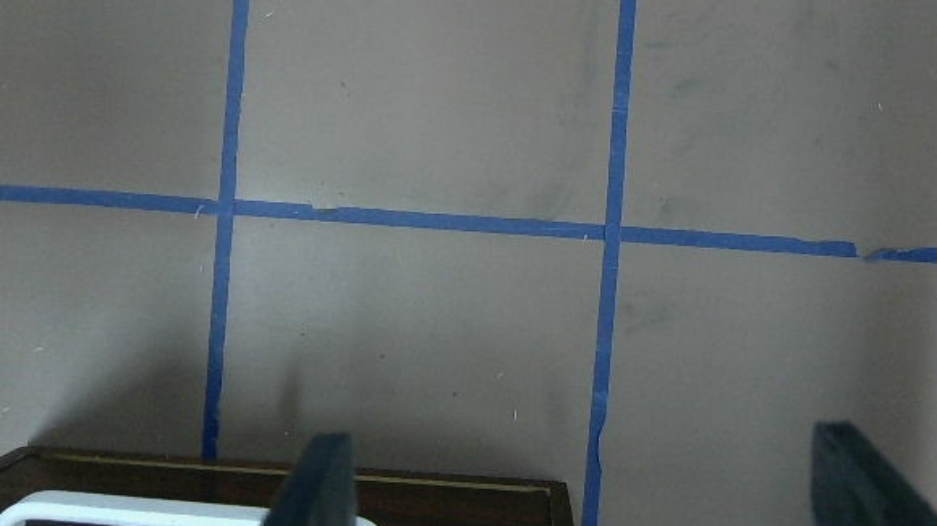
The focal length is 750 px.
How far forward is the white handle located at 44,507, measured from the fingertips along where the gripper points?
0.144 meters
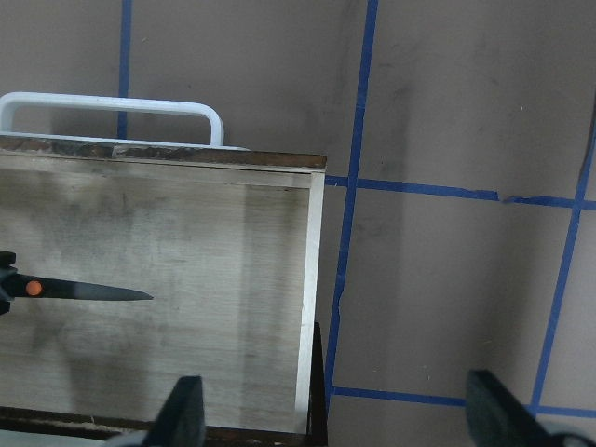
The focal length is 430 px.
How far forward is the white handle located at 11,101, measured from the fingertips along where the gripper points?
0.165 meters
